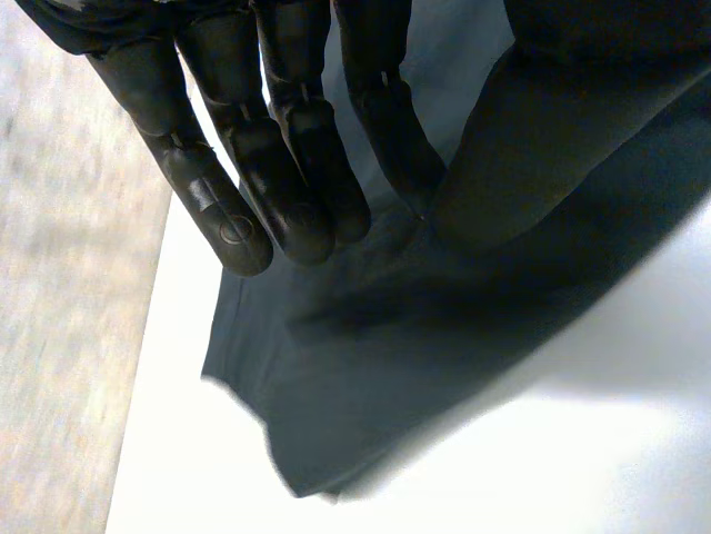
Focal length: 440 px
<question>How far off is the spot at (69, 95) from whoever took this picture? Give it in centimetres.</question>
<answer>about 47.7 cm</answer>
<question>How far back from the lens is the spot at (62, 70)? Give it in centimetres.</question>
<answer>about 47.7 cm</answer>
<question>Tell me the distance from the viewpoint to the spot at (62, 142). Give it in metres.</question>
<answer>about 0.460 m</answer>
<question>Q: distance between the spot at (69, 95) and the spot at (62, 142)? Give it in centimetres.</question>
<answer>about 6.0 cm</answer>
